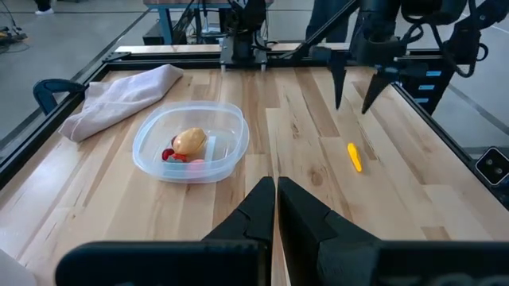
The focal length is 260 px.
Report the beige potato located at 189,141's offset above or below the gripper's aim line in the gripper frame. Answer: 7.6 cm down
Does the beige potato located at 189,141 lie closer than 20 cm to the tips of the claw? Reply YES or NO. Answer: NO
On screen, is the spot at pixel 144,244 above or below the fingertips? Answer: below
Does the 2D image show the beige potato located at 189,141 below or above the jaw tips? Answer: above
